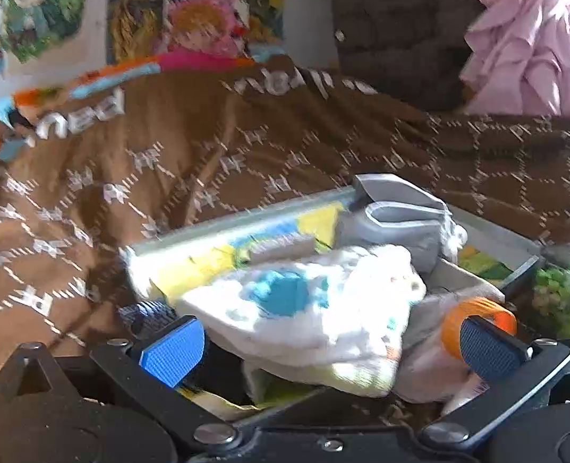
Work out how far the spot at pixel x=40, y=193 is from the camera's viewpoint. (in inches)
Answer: ~19 inches.
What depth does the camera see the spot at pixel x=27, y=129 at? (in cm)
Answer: ~73 centimetres.
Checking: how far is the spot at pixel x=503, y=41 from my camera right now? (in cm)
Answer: ~58 centimetres.
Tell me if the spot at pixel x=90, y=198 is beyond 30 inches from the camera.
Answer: No.
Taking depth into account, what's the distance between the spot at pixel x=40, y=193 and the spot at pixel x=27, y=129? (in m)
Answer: ~0.40 metres.
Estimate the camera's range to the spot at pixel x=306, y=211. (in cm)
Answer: ~49 centimetres.
